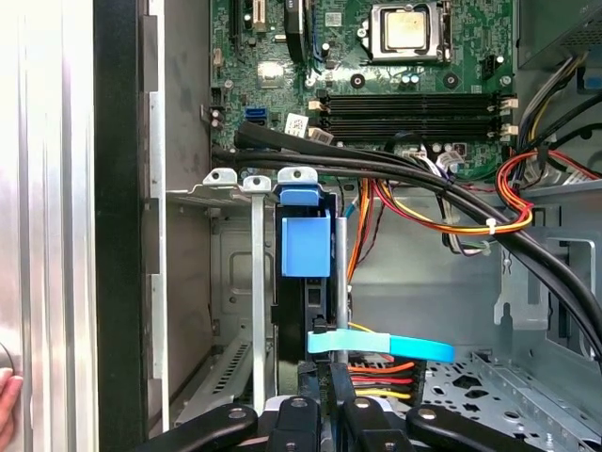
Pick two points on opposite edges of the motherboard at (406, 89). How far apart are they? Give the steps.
Real span ~ 24.3 cm
Endpoints: (212, 89), (513, 89)
Span in pixels = 513 - 212 = 301 px
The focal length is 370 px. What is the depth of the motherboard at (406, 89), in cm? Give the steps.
Distance from the camera = focal length * real span / span in pixels = 370 * 24.3 / 301 = 29.9 cm
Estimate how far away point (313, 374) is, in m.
0.17
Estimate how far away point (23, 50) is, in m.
0.33
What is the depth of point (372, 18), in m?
0.30
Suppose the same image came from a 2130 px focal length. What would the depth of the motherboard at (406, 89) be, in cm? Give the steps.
Distance from the camera = focal length * real span / span in pixels = 2130 * 24.3 / 301 = 172.0 cm
